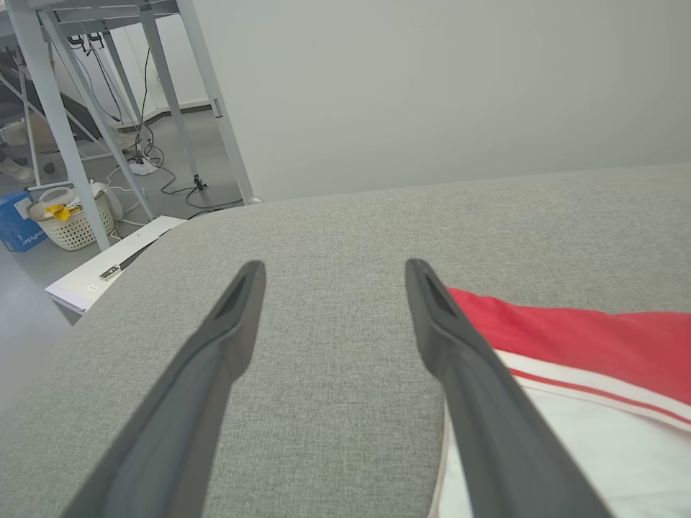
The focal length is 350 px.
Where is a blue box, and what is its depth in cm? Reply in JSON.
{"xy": [19, 232], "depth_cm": 130.7}
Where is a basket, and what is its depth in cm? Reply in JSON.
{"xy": [70, 232], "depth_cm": 120.9}
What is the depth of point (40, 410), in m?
0.248
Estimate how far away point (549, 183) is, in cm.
35.6
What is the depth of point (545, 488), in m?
0.052
